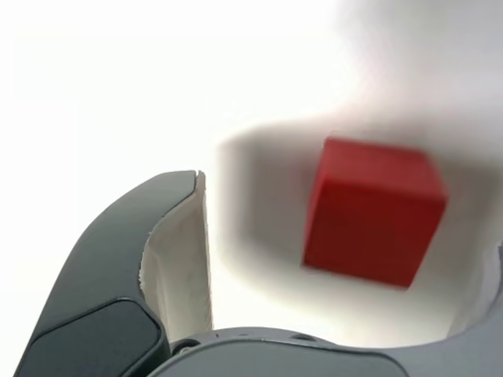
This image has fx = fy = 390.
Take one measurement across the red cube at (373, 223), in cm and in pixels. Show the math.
Real size: about 5.4 cm
Edge pixels: (362, 277), (390, 146)
Size in pixels = sqrt((390 - 362)^2 + (277 - 146)^2) = 134 px
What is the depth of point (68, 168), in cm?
21.2
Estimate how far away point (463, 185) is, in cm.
15.6
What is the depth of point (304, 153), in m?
0.169
